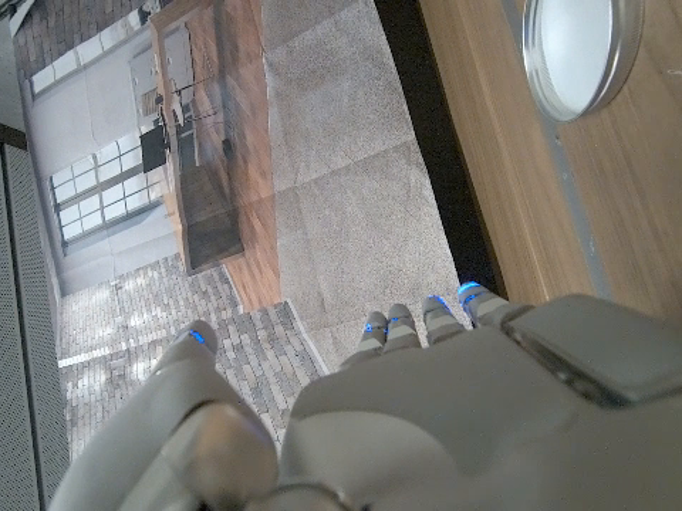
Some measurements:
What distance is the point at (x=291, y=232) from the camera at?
Around 51.4 centimetres.

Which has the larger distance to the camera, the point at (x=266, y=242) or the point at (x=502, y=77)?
The point at (x=266, y=242).

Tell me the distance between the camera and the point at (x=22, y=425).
Around 100.3 centimetres.

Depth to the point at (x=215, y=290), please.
Around 53.3 centimetres.

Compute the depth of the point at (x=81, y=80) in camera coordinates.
Around 65.7 centimetres.

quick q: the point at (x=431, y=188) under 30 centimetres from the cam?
No.

